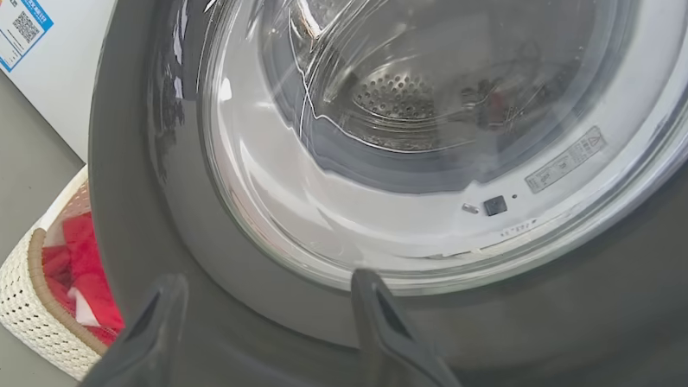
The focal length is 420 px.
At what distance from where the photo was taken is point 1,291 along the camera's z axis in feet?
1.24

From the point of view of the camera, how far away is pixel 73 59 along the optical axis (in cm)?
48.3

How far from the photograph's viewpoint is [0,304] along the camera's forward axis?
0.38 metres

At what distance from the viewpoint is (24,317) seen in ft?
1.20

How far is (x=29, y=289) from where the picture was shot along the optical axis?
35.8 centimetres

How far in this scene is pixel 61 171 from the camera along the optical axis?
535 millimetres
